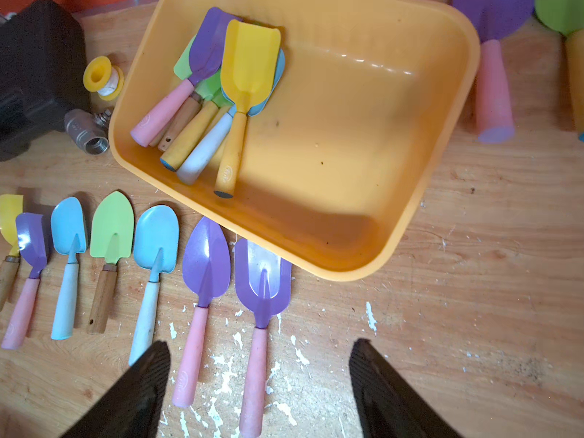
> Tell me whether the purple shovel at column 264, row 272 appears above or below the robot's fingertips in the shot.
The purple shovel at column 264, row 272 appears above the robot's fingertips in the shot.
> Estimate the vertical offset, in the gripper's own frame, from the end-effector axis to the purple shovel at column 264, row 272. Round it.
Shift 11 cm down.
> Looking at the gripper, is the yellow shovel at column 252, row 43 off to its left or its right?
Confirmed: left.
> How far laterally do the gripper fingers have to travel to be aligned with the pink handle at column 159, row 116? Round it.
Maybe 14 cm to the left.
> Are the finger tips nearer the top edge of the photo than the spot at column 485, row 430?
Yes.
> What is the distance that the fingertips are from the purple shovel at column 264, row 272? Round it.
I'd put it at 20 cm.
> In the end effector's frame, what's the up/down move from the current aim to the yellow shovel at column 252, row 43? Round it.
Nudge it 13 cm up.
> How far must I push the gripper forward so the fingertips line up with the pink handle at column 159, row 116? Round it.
About 28 cm, forward only.
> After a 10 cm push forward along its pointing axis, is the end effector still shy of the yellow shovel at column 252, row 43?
Yes.
